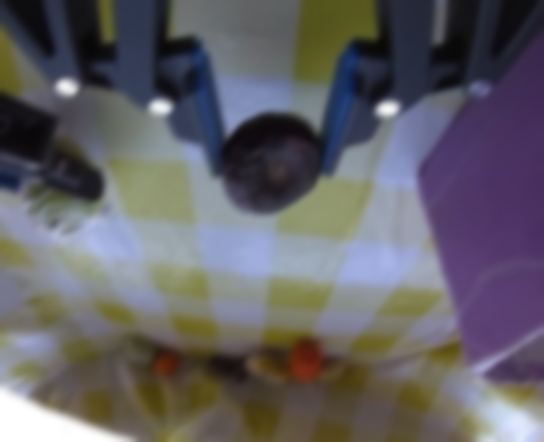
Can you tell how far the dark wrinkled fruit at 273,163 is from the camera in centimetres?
Around 11.2 centimeters.
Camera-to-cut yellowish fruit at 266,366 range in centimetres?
That's 38.1 centimeters.
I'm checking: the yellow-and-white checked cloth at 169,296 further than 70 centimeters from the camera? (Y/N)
N.
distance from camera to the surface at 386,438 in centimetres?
The camera is 37.1 centimeters from the surface at 386,438.
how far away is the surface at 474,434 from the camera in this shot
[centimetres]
The camera is 32.6 centimeters from the surface at 474,434.
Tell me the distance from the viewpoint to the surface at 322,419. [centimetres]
Somewhere near 39.7 centimeters.
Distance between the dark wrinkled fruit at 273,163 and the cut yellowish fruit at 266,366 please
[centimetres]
approx 34.2 centimeters
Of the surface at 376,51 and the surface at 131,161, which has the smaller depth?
The surface at 376,51 is nearer the lens.
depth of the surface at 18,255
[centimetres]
Roughly 29.5 centimeters from the viewpoint.
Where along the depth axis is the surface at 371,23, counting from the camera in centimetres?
11.8 centimeters from the camera.
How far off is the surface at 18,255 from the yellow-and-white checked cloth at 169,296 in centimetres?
21.1 centimeters
